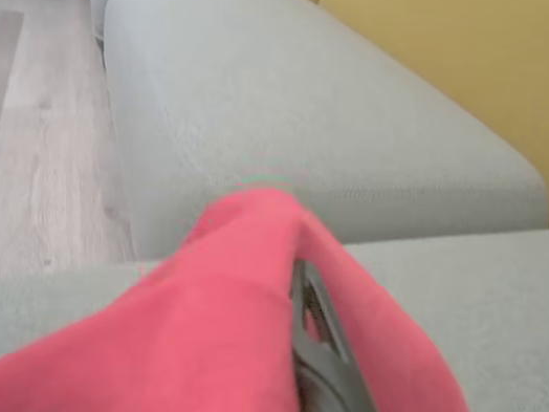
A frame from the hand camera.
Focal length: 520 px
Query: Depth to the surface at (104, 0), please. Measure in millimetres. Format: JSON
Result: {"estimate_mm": 1555}
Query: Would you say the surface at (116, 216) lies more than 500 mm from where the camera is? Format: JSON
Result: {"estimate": true}
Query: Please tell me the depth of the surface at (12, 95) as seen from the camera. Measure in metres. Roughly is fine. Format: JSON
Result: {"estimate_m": 1.42}
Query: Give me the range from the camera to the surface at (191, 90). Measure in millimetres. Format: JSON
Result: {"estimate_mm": 757}
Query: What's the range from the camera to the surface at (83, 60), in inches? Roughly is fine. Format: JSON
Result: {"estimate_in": 68}
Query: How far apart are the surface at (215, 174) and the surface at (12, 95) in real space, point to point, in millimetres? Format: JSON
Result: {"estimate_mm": 1068}
